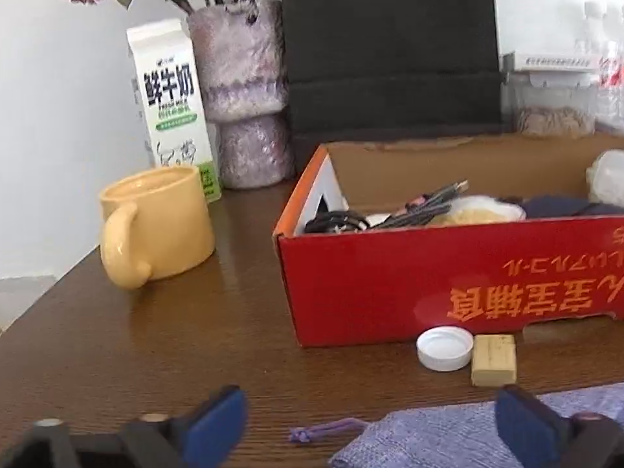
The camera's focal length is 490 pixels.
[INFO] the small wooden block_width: 0.9 inches
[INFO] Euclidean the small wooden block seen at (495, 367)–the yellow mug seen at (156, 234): 11.2 inches
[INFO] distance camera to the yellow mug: 14.4 inches
